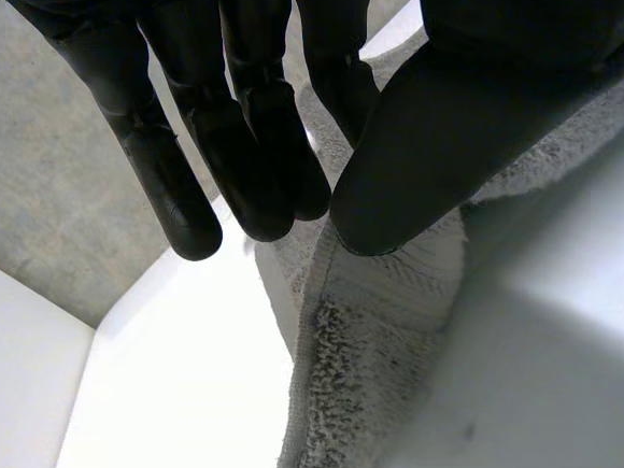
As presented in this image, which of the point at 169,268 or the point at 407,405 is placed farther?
the point at 169,268

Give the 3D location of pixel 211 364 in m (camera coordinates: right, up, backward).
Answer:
(-0.073, -0.095, -0.305)

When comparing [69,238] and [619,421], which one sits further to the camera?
[69,238]

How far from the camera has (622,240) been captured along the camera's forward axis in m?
0.150

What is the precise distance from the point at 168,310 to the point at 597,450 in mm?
417

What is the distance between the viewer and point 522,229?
7.22 inches

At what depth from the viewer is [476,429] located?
14.0cm

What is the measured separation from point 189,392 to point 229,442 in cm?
8.2

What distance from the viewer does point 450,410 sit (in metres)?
0.151

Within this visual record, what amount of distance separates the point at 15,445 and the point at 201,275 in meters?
0.230

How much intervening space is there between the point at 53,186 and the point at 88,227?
75 millimetres

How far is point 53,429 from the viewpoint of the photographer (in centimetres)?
43.5

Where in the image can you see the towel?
(385, 308)

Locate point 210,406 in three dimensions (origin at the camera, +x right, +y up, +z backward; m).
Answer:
(-0.066, -0.111, -0.269)

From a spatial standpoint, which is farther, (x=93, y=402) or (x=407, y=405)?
(x=93, y=402)

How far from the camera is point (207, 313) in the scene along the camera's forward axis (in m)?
0.373

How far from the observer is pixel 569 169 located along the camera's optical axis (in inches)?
7.31

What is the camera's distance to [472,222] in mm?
206
